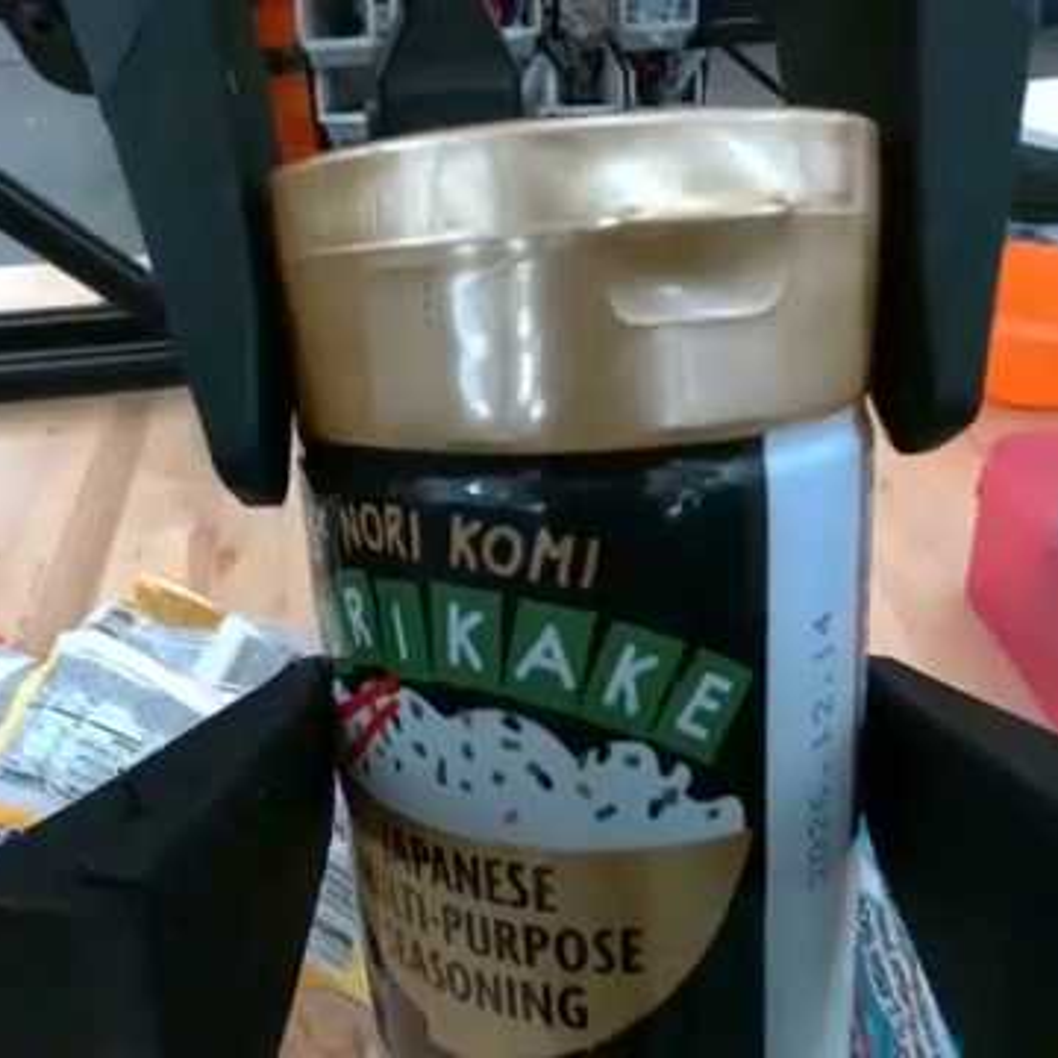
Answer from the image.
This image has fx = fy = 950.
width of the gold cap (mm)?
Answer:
23mm
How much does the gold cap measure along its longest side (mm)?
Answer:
48mm
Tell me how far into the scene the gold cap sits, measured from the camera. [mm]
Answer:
68mm
